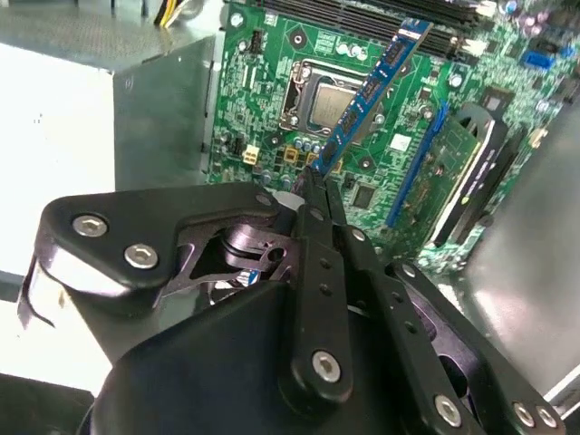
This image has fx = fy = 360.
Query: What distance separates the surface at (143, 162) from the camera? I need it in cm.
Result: 17.8 centimetres.
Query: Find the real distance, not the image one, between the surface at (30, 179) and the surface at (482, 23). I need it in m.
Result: 0.261 metres.
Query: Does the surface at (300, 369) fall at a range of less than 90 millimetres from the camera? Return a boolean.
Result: True
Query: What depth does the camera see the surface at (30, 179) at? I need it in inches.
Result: 6.0 inches.
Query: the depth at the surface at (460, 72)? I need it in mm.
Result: 248 millimetres.
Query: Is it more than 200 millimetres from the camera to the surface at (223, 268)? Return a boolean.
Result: False
